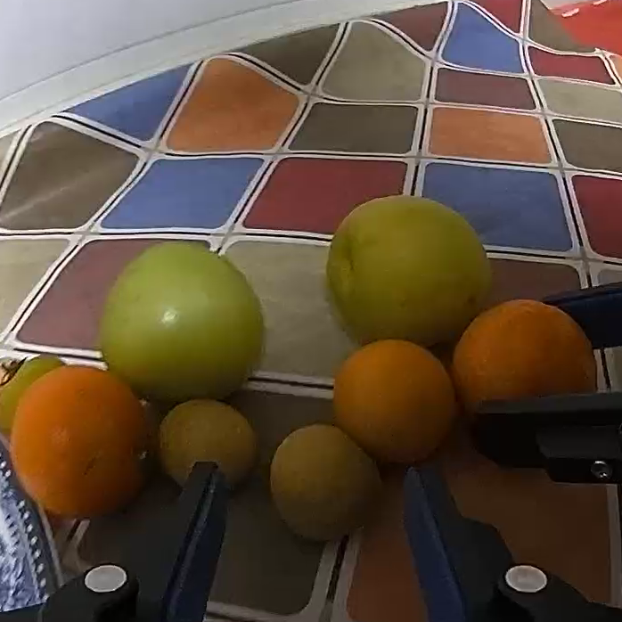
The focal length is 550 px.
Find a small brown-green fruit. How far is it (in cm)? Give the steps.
Position in the image: (323, 481)
Edge pixels: (281, 443), (361, 523)
Size in pixels = √((361 - 281)² + (523 - 443)²) = 113 px
Real size ≈ 2.8 cm
Depth = focal length · real size / size in pixels = 550 · 2.8 / 113 = 13.6 cm
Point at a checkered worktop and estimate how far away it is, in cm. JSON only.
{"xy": [233, 160], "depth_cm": 28.9}
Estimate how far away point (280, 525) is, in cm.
14.2
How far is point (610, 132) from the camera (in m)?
0.29
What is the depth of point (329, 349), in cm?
18.5
